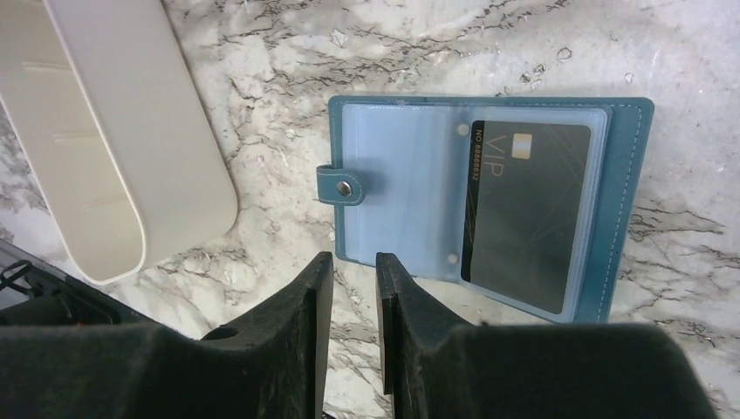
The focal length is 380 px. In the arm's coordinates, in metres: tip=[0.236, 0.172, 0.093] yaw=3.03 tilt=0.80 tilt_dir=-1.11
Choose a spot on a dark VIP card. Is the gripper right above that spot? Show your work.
Dark VIP card: at (528, 156)
Going straight down, the gripper lands at: (421, 218)
Gap right in the image ≈ 0.054 m
Gap up in the image ≈ 0.037 m
Image right, in the arm's axes = (cos(yaw), sin(yaw)) = (cos(3.03), sin(3.03)) = (-0.994, 0.111)
Image up, in the arm's axes = (-sin(yaw), cos(yaw)) = (-0.111, -0.994)
Move = gap right × image right + gap up × image up = 0.054 × (-0.994, 0.111) + 0.037 × (-0.111, -0.994) = (-0.058, -0.031) m
Goal = tip + move = (0.236, 0.172) + (-0.058, -0.031) = (0.178, 0.141) m
Length of the move = √((-0.058)² + (-0.031)²) = 0.066 m
Lined up (within 0.02 m)? 0.066 ≥ 0.02, so no
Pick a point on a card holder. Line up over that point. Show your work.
Card holder: at (393, 181)
Going straight down, the gripper lands at: (421, 218)
Gap right in the image ≈ -0.015 m
Gap up in the image ≈ 0.020 m
Image right, in the arm's axes = (cos(yaw), sin(yaw)) = (cos(3.03), sin(3.03)) = (-0.994, 0.111)
Image up, in the arm's axes = (-sin(yaw), cos(yaw)) = (-0.111, -0.994)
Move = gap right × image right + gap up × image up = -0.015 × (-0.994, 0.111) + 0.020 × (-0.111, -0.994) = (0.013, -0.022) m
Goal = tip + move = (0.236, 0.172) + (0.013, -0.022) = (0.249, 0.150) m
Length of the move = √(0.013² + (-0.022)²) = 0.026 m
Lined up before the move (within 0.02 m)? 0.026 ≥ 0.02, so no
